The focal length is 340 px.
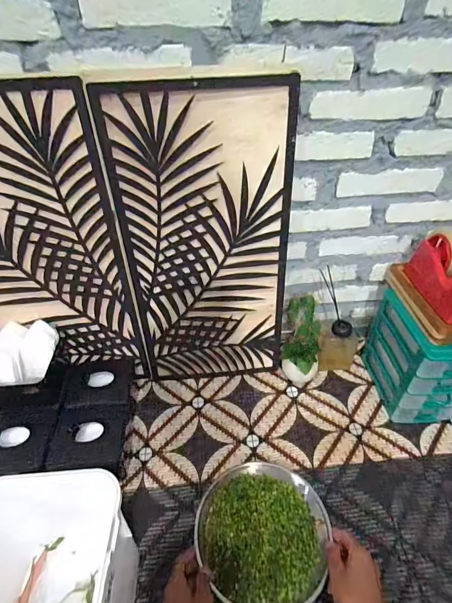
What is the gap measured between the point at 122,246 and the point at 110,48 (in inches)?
11.30

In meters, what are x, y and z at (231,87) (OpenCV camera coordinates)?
(0.009, -0.305, 0.489)

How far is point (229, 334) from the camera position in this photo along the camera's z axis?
755 millimetres

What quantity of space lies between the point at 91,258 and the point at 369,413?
0.64 m

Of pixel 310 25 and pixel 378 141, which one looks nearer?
pixel 310 25

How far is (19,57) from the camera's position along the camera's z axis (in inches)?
17.83

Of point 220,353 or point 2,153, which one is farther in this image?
point 220,353

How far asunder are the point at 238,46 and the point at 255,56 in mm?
27

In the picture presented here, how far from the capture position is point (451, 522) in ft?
1.87

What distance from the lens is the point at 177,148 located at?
529 mm

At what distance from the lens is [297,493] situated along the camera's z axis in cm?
58.7

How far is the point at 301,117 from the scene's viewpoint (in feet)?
1.73

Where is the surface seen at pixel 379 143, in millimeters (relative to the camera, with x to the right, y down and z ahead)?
(253, -261, 568)

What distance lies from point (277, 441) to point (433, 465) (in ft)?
0.95

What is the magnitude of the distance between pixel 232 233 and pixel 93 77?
0.30m

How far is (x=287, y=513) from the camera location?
1.793ft

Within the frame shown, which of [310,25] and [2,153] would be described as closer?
[310,25]

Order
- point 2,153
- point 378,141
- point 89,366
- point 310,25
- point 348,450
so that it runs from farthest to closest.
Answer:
point 89,366 → point 348,450 → point 378,141 → point 2,153 → point 310,25

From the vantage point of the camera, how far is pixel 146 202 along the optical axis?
0.58 metres

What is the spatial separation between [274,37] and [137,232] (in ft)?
1.16

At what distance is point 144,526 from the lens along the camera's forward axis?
571mm

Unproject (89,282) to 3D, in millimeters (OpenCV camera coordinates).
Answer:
(-257, -36, 648)

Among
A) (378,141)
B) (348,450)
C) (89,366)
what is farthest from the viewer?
(89,366)
